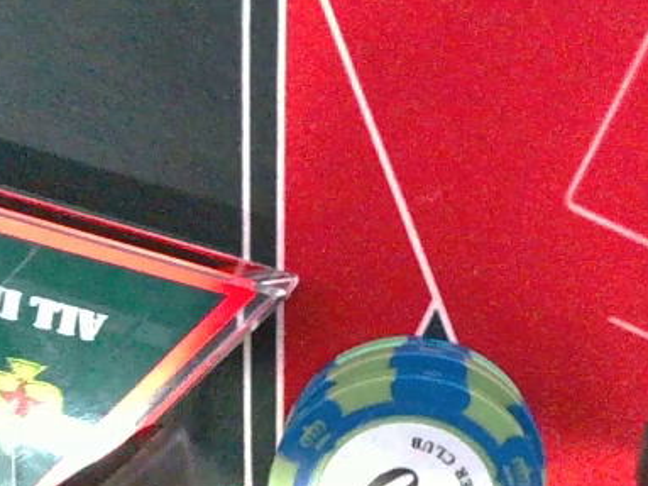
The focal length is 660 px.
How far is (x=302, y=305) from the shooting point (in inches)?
3.96

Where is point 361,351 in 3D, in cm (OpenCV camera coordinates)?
(0.6, 1.6, 9.8)

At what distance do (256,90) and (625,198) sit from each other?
55mm

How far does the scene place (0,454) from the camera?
0.352 feet

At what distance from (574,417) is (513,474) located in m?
0.015

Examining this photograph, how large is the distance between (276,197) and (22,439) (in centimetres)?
5.4

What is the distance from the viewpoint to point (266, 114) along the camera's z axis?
0.095m

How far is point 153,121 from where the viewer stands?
0.321 feet

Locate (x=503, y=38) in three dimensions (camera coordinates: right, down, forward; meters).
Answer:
(0.025, -0.028, 0.089)

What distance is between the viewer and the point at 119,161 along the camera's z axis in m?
0.100

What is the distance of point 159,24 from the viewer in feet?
0.311

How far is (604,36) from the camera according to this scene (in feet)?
0.284

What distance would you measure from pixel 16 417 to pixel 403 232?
65 millimetres

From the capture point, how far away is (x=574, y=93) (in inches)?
3.50

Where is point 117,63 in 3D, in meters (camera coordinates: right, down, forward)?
(-0.029, -0.026, 0.097)

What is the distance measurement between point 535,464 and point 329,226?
4.5cm

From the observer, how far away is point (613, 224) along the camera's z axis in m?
0.092

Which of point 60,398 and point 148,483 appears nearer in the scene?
point 148,483
